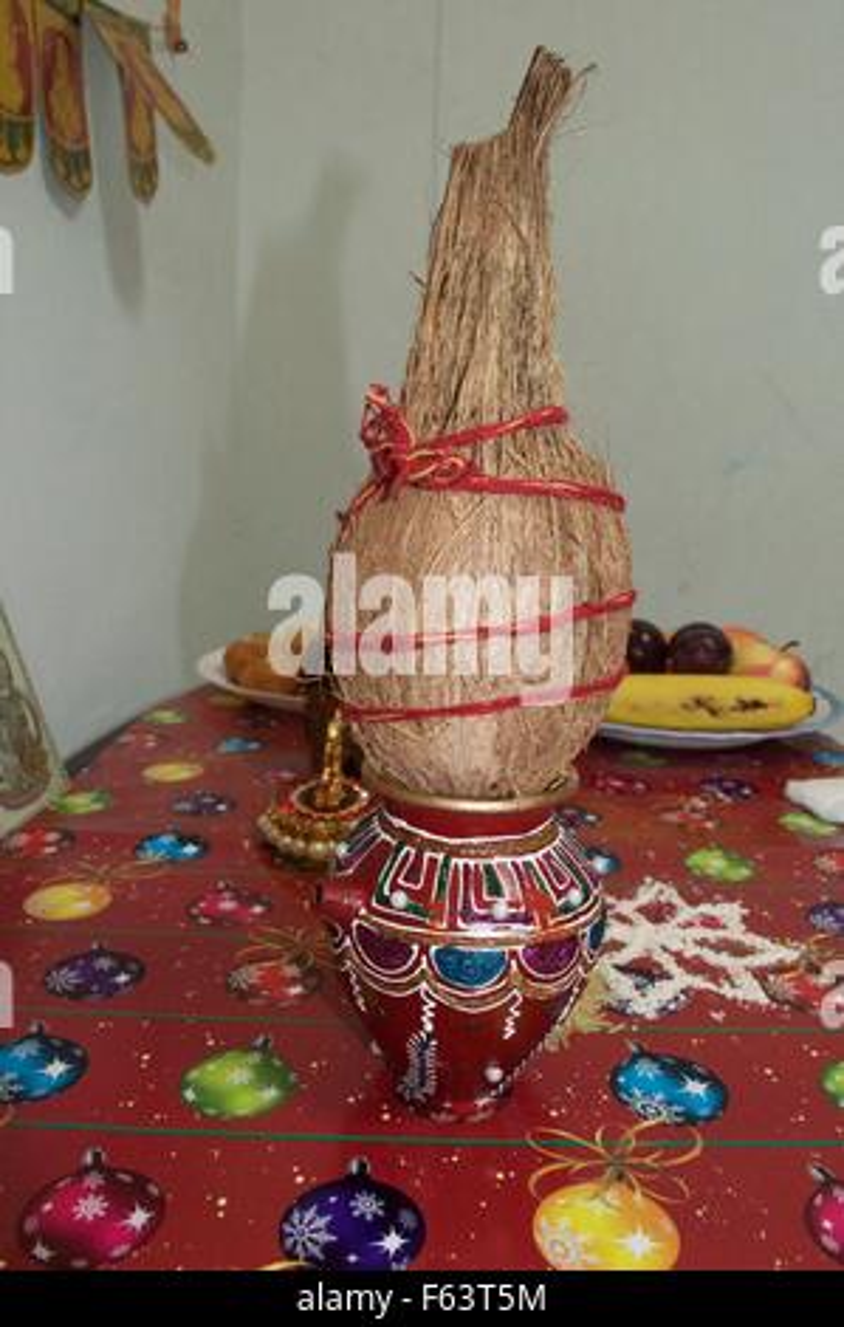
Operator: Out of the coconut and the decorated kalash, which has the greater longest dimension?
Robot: decorated kalash
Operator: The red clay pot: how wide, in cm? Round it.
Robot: 10
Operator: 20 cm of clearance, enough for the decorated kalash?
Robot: yes
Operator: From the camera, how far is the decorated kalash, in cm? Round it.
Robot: 56
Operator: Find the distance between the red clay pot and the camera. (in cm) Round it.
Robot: 56
